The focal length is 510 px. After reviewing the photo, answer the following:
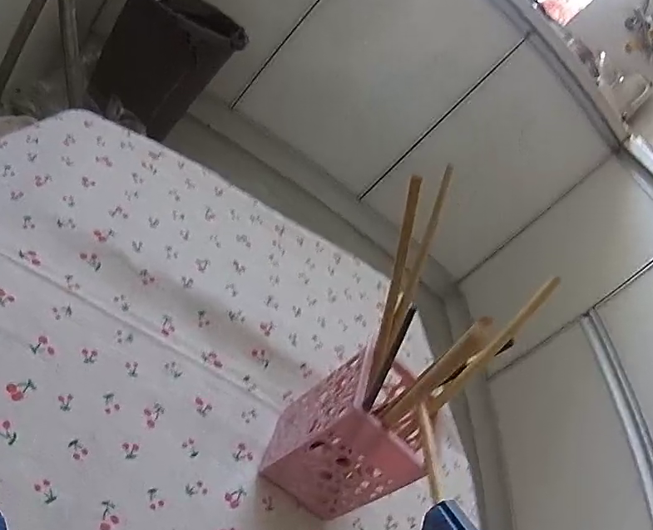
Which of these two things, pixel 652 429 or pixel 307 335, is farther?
pixel 652 429

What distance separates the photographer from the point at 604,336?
0.996 meters

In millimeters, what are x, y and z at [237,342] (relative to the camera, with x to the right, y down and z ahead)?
(-70, 61, 396)

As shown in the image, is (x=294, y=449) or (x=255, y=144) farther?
(x=255, y=144)

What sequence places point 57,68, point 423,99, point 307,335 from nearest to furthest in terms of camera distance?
point 307,335 → point 57,68 → point 423,99

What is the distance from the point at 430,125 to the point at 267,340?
971mm

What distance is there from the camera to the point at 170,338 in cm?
35.4

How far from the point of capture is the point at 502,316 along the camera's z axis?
4.231ft

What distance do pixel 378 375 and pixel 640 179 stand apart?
1.163m

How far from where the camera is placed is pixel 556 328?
3.689ft

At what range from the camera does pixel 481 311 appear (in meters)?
1.372

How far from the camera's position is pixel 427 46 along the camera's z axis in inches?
43.80

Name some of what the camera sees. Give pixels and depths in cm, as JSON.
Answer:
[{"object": "cherry-print table", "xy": [19, 407], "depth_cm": 23.7}, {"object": "pink perforated holder", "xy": [339, 453], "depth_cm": 30.5}, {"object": "dark bin", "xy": [169, 54], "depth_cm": 84.6}]

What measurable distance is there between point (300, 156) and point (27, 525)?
1177 mm

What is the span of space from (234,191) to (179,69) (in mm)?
460

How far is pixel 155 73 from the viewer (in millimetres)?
866

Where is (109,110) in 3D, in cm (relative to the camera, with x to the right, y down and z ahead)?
(-37.9, -30.1, 85.8)

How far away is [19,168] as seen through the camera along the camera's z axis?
363mm
